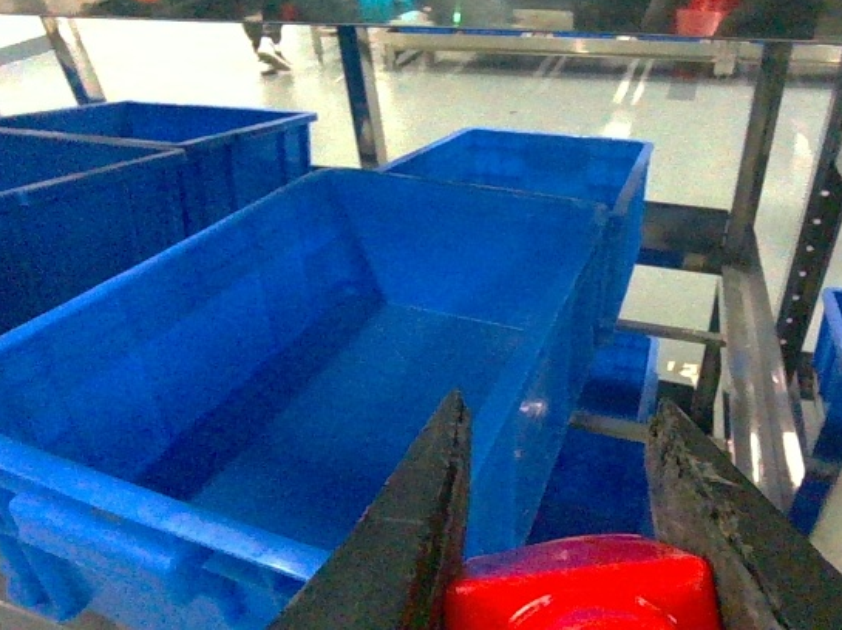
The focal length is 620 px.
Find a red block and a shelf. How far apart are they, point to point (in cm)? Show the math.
Red block: at (584, 592), depth ≈ 7.0 cm
Shelf: at (754, 152), depth ≈ 89.4 cm
Difference across the image ≈ 41.7 cm
Depth difference = 89.4 − 7.0 = 82.4 cm
Total distance = √(difference across the image² + depth difference²) = √(41.7² + 82.4²) = 92.4 cm
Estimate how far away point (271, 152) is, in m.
1.061
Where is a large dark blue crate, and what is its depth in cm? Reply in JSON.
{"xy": [230, 337], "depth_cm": 55.9}
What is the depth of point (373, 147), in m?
1.108
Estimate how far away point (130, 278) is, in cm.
45.2
